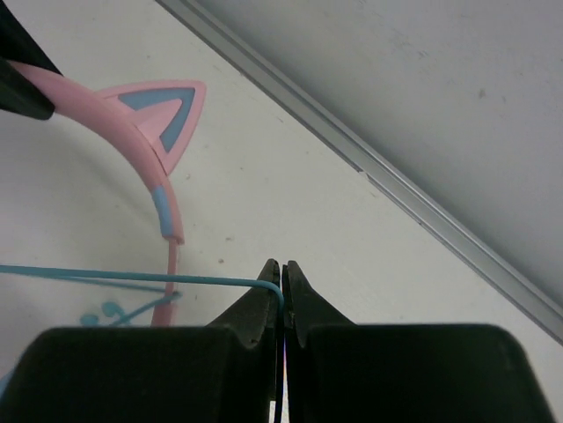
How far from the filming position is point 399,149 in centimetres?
48.6

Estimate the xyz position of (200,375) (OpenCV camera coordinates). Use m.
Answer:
(-0.008, 0.015, 0.031)

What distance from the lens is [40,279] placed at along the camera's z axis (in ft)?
1.11

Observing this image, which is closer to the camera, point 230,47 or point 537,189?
point 537,189

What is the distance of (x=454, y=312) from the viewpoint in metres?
0.42

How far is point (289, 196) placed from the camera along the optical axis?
1.396 ft

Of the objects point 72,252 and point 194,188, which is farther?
point 194,188

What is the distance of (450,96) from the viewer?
0.39 meters

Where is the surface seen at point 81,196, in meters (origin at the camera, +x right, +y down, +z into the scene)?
(-0.222, -0.018, 0.372)

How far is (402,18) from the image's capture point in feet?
1.19

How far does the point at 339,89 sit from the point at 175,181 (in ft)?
0.85

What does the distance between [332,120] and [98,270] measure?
353 mm

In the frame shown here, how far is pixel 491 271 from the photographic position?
1.522 ft

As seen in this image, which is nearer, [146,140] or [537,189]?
[146,140]

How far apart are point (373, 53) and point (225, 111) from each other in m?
0.20

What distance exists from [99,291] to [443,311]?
0.39 m

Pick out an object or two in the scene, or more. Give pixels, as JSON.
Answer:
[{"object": "cord", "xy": [133, 275]}]

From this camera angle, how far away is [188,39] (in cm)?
47.0
